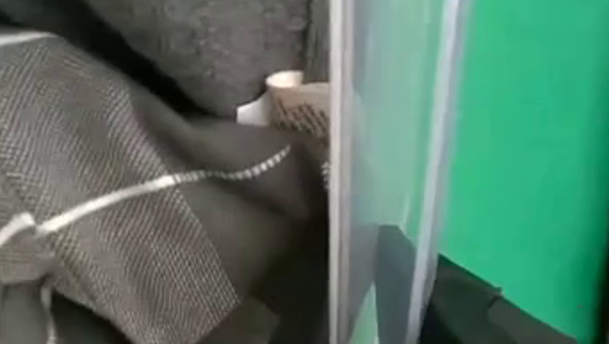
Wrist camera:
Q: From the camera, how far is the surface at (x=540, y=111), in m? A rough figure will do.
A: 0.33 metres
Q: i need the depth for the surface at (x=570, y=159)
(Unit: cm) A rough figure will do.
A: 33 centimetres
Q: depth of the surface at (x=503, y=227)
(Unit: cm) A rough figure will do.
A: 33 centimetres
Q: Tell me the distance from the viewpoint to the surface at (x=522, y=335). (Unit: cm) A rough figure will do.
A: 7 centimetres
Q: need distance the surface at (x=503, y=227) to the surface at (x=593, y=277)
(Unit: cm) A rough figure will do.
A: 7 centimetres
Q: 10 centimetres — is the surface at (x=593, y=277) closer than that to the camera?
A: nope
